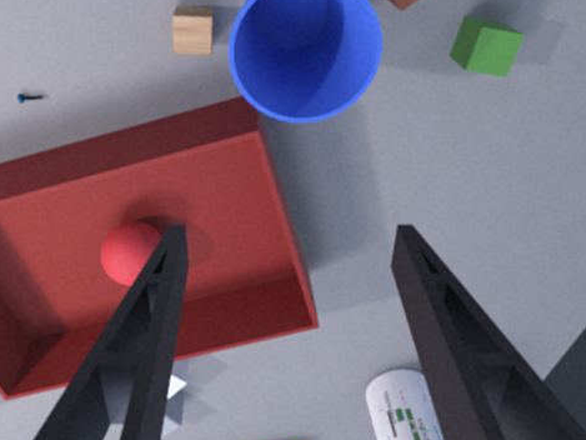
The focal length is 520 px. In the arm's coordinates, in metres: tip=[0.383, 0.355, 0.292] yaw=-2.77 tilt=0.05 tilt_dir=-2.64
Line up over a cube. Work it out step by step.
Cube: at (193, 30)
Spot straight below the gripper: (254, 23)
Gap right in the image ≈ -0.045 m
Gap up in the image ≈ 0.001 m
Image right, in the arm's axes = (cos(yaw), sin(yaw)) = (cos(-2.77), sin(-2.77)) = (-0.932, -0.363)
Image up, in the arm's axes = (-sin(yaw), cos(yaw)) = (0.363, -0.932)
Move = gap right · image right + gap up · image up = -0.045 · (-0.932, -0.363) + 0.001 · (0.363, -0.932) = (0.042, 0.015) m
Goal = tip + move = (0.383, 0.355) + (0.042, 0.015) = (0.425, 0.370) m
Length of the move = √(0.042² + 0.015²) = 0.045 m
Lined up before moving (within 0.02 m)? 0.045 ≥ 0.02, so no
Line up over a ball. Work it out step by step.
Ball: at (128, 250)
Spot straight below the gripper: (254, 23)
Gap right in the image ≈ -0.108 m
Gap up in the image ≈ -0.176 m
Image right, in the arm's axes = (cos(yaw), sin(yaw)) = (cos(-2.77), sin(-2.77)) = (-0.932, -0.363)
Image up, in the arm's axes = (-sin(yaw), cos(yaw)) = (0.363, -0.932)
Move = gap right · image right + gap up · image up = -0.108 · (-0.932, -0.363) + (-0.176) · (0.363, -0.932) = (0.037, 0.203) m
Goal = tip + move = (0.383, 0.355) + (0.037, 0.203) = (0.420, 0.558) m
Length of the move = √(0.037² + 0.203²) = 0.206 m
Lined up before moving (within 0.02 m)? 0.206 ≥ 0.02, so no
